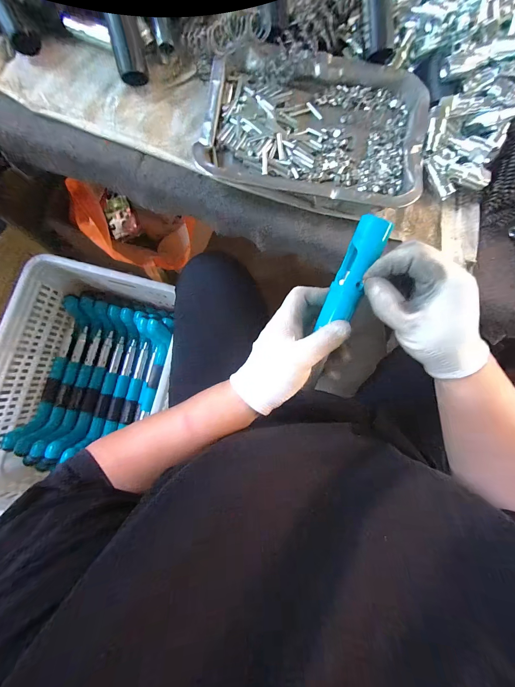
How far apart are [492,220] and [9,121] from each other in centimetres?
58.9

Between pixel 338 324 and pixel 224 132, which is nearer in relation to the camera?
pixel 338 324

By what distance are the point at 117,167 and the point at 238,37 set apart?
20.5 cm

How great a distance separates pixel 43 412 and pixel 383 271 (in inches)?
33.03

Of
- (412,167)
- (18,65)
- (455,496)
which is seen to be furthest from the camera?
(18,65)

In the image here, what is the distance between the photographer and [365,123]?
0.340 meters

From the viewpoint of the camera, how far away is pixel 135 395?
741 mm

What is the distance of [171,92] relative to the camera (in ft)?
1.139

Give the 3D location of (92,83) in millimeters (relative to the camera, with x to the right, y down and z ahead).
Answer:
(-204, -322, 345)

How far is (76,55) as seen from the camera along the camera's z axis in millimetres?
349

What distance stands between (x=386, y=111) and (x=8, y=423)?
3.025 ft

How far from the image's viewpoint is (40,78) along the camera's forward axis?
34.3 cm

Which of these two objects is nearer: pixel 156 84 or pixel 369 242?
pixel 369 242

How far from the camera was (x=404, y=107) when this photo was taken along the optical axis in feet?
1.116

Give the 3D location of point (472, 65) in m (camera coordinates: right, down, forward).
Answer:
(0.252, -0.325, 0.326)

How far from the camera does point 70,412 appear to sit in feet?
2.341

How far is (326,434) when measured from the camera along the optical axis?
26.6cm

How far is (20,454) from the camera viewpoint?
26.33 inches

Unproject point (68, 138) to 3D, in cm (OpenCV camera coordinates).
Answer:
(-22.8, -24.6, 33.5)

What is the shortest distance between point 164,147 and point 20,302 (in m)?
0.503

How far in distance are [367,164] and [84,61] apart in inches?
14.71

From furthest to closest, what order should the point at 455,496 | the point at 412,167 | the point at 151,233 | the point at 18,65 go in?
the point at 151,233, the point at 18,65, the point at 412,167, the point at 455,496

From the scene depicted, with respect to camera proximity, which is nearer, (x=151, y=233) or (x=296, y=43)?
(x=296, y=43)
